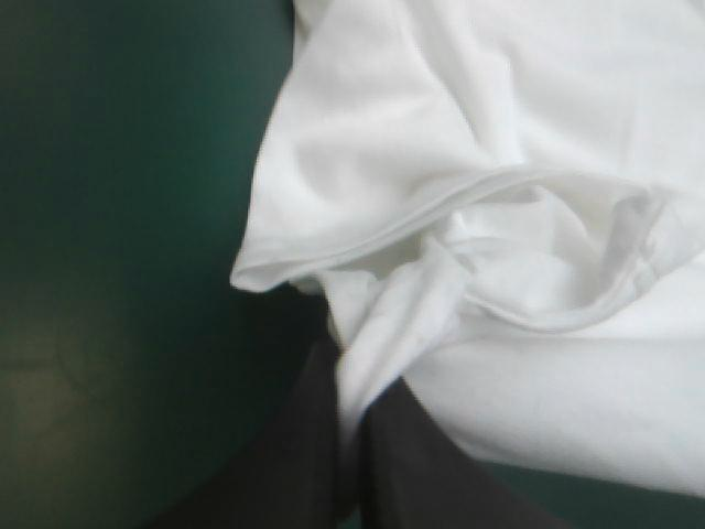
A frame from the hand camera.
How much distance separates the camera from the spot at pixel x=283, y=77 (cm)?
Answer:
~21.7 centimeters
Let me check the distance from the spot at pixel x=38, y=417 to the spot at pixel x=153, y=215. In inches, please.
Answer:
~3.2 inches
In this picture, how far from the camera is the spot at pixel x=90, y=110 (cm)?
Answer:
~20.8 centimeters
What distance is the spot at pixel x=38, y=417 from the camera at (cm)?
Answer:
~19.7 centimeters
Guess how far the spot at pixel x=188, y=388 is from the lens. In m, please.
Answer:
~0.204 meters
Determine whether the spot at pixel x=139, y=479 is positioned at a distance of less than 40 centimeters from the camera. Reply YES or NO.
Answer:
YES
